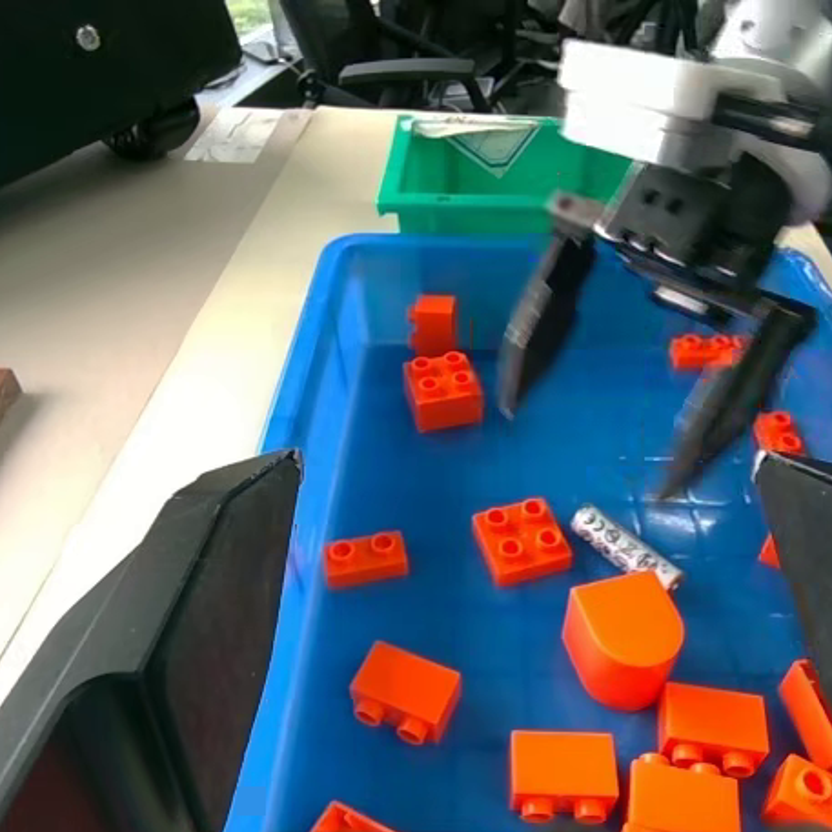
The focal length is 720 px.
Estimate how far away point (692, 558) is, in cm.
27.2
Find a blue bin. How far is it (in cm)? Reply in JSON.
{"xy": [588, 437], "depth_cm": 31.8}
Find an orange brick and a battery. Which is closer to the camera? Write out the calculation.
Orange brick: pixel (403, 690), depth ≈ 21.4 cm
Battery: pixel (612, 541), depth ≈ 26.2 cm
Comparison: 21.4 < 26.2
Answer: orange brick
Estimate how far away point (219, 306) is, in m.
0.40
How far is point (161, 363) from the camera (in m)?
0.36
